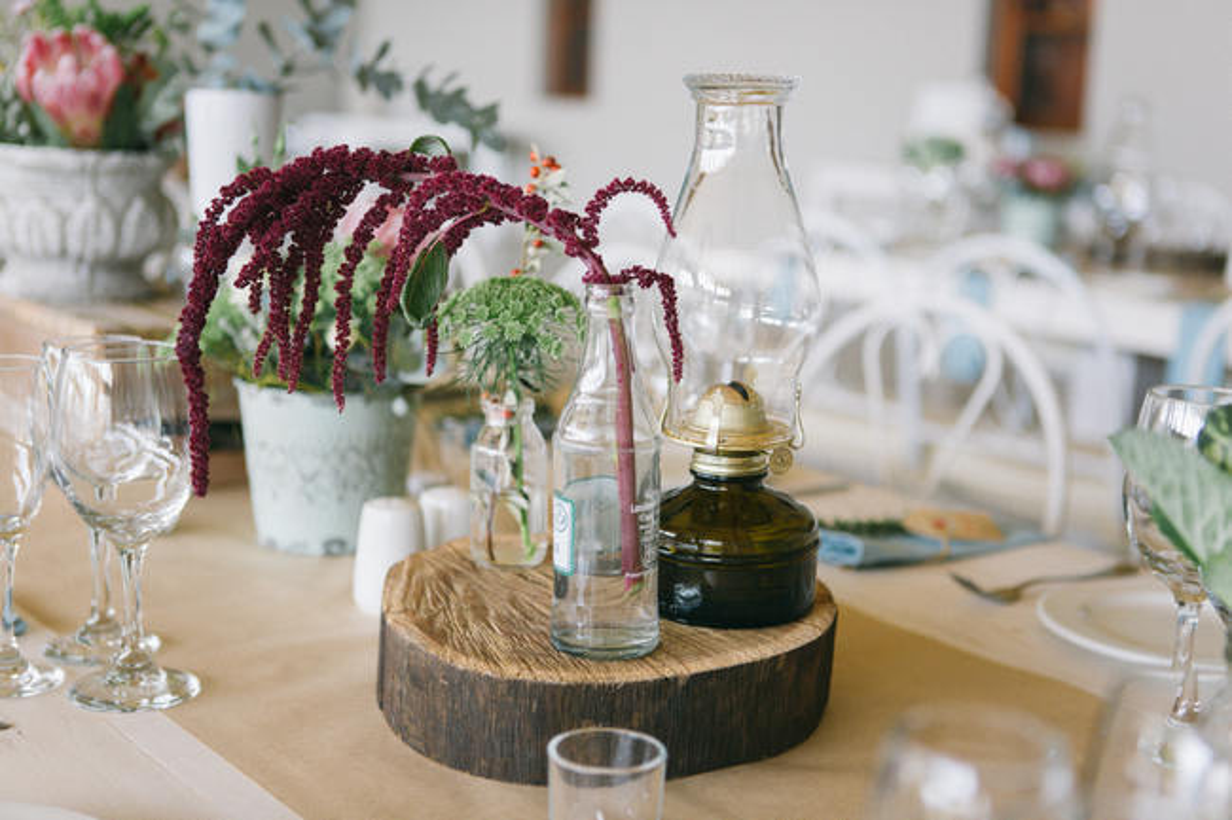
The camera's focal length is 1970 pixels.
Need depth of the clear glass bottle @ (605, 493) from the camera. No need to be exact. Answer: 40 inches
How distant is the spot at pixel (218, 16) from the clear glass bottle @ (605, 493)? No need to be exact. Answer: 33 inches
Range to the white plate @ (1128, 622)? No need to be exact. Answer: 50 inches
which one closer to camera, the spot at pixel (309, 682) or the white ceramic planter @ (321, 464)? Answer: the spot at pixel (309, 682)
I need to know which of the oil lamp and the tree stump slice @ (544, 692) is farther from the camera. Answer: the oil lamp
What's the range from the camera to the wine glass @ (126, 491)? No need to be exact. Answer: 42 inches
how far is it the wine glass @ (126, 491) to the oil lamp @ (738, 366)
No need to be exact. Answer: 14 inches
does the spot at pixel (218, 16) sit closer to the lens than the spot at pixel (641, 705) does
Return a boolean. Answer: false
